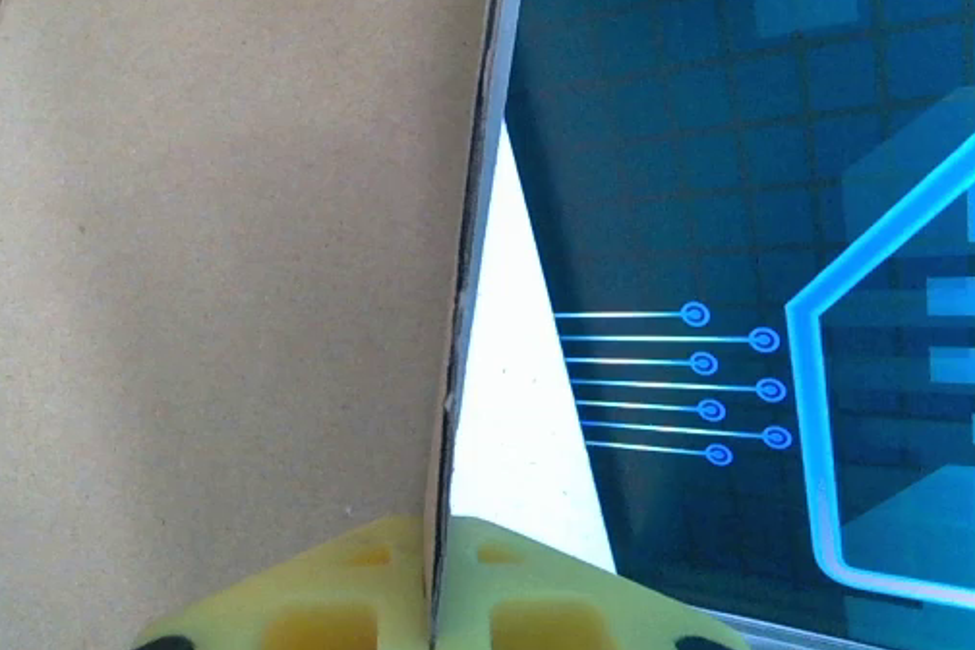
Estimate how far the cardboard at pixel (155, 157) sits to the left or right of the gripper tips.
Close to 5.6 centimeters left.
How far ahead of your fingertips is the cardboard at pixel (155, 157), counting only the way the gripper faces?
Around 8.3 centimeters forward.
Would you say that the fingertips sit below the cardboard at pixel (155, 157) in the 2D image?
Yes.
